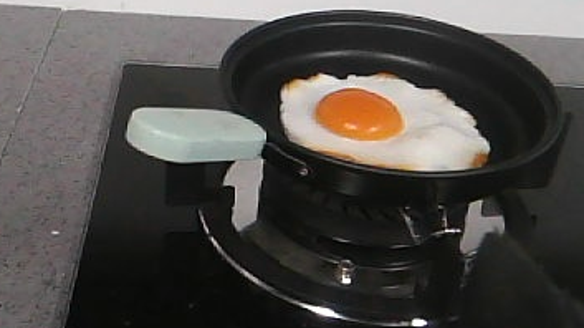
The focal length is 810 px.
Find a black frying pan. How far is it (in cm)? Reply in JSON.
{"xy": [445, 55], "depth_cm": 46.2}
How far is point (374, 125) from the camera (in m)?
0.390
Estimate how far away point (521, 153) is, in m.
0.387
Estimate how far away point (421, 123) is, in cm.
39.6
